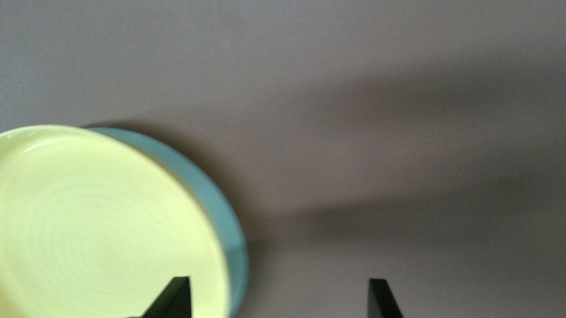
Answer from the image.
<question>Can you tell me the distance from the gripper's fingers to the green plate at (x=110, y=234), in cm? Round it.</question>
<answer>16</answer>
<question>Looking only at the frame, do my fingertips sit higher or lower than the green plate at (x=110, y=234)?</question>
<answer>lower</answer>
